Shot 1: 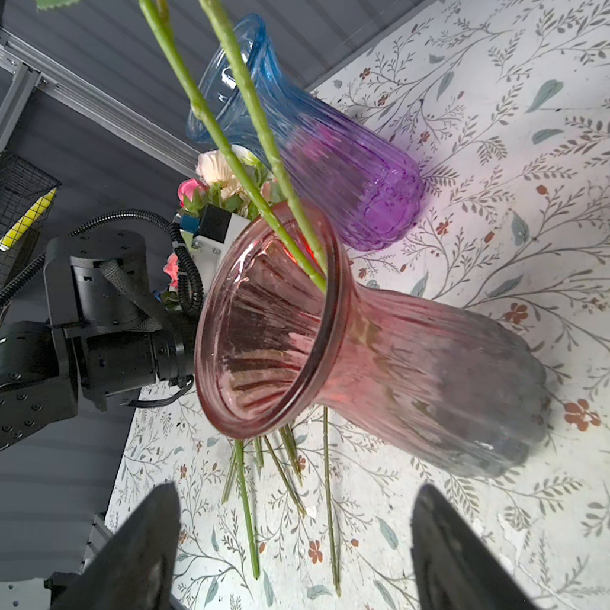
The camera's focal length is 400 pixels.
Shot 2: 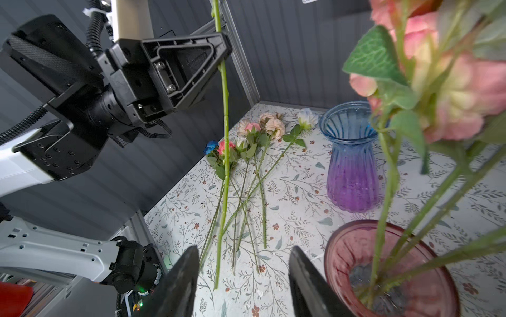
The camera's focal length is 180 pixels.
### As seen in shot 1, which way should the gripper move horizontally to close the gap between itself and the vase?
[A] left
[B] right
[B] right

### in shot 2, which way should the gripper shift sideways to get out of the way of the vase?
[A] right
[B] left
[B] left

